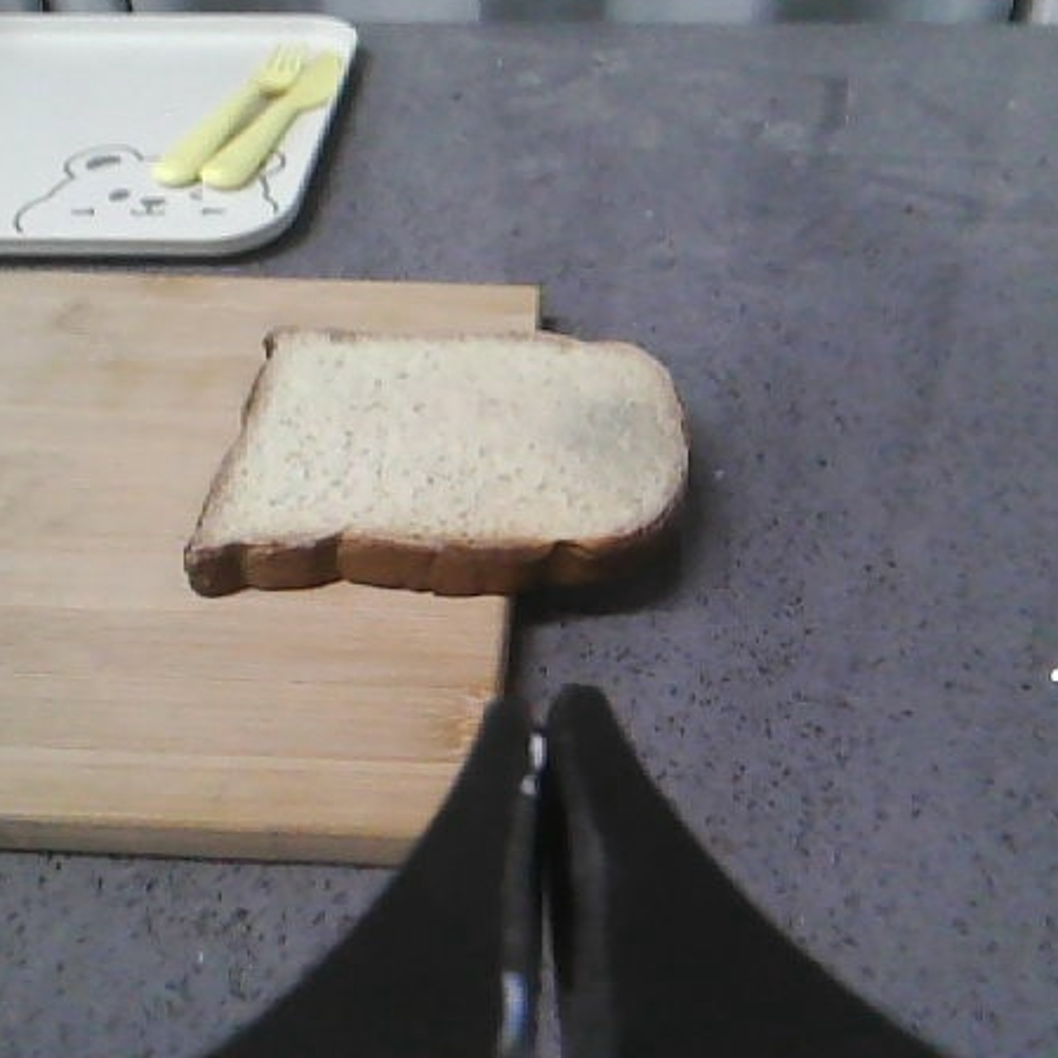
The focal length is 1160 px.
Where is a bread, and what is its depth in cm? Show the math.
Position in the image: (418, 463)
Edges: (222, 463), (686, 463)
Size in pixels = 686 − 222 = 464 px
Actual size ≈ 13.6 cm
Distance from the camera = focal length × actual size / size in pixels = 1160 × 13.6 / 464 = 34.0 cm
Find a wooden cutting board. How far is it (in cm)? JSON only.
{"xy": [15, 679], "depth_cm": 30.0}
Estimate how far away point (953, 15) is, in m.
0.723
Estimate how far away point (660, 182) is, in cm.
54.4
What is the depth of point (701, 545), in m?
0.359
